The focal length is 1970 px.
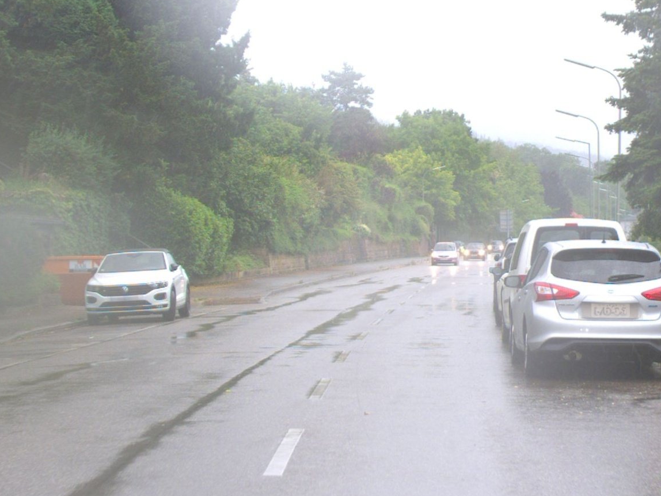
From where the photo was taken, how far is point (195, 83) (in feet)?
211

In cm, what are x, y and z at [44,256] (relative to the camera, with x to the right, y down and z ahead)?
(-636, 19, 4394)

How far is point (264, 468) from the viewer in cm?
1275

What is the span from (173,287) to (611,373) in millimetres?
19533

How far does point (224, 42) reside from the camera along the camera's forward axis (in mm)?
67331

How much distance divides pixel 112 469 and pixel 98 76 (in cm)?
5025

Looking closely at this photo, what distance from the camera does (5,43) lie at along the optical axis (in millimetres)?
61531

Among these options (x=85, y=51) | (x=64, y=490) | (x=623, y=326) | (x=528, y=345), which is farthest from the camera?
(x=85, y=51)

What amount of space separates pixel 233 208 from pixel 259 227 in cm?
345

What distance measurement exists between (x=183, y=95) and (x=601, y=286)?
43.6 metres

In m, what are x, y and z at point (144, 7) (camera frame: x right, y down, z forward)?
(-6.28, -8.07, 66.76)

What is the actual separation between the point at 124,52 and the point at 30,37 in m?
3.00

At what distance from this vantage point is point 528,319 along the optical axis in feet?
80.4

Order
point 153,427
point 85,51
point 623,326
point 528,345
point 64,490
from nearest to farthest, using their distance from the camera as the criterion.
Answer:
point 64,490 < point 153,427 < point 623,326 < point 528,345 < point 85,51

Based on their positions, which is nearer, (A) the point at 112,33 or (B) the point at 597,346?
(B) the point at 597,346

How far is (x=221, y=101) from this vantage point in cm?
6476

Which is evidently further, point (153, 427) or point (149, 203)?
point (149, 203)

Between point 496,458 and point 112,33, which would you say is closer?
point 496,458

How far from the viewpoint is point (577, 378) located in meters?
21.0

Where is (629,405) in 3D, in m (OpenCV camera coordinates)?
(3.19, 1.67, 20.95)

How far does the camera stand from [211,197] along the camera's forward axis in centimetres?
6430

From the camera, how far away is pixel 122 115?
64462mm

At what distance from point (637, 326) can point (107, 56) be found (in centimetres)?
4458
